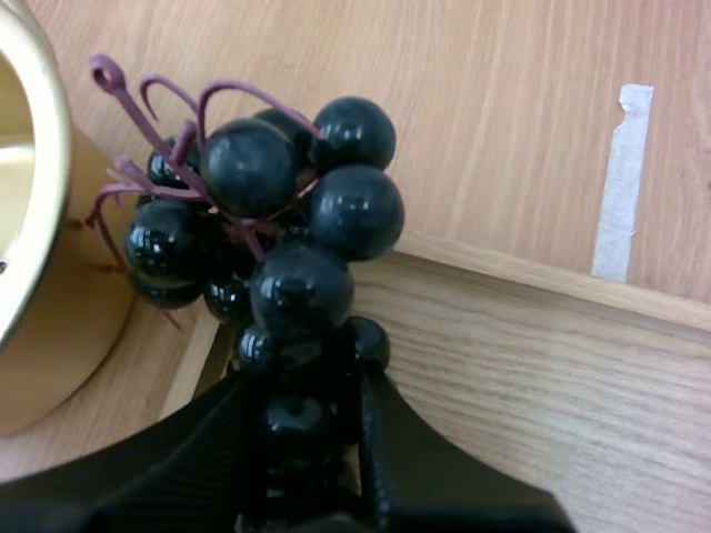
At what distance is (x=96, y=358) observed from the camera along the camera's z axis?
154 millimetres

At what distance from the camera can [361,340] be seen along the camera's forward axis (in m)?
0.12

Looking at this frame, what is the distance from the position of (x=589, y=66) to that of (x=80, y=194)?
0.19 meters

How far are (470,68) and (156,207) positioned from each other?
137 millimetres

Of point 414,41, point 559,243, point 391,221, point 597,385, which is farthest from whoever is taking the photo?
point 414,41

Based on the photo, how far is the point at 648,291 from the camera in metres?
0.12

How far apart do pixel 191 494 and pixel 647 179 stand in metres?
0.17

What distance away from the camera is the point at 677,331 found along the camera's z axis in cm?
12.6

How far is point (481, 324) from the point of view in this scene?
0.455ft

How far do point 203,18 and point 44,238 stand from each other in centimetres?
14.3

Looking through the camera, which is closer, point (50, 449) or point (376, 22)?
point (50, 449)

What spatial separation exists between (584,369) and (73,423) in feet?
0.58

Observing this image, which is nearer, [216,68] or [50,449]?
[50,449]

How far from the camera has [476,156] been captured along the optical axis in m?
0.16

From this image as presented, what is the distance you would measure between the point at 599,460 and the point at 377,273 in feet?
0.29

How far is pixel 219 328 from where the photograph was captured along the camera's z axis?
0.14 m

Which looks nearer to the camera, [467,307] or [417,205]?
[467,307]

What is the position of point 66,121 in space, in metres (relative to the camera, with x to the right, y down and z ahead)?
(-0.075, -0.038, 0.109)

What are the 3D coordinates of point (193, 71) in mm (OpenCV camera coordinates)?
(-72, -88, 188)

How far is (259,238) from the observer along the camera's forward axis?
9.6 centimetres

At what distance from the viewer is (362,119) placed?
91mm

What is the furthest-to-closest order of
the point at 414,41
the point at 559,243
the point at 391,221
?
the point at 414,41 → the point at 559,243 → the point at 391,221

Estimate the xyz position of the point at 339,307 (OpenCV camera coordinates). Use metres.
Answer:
(-0.004, 0.007, 0.086)
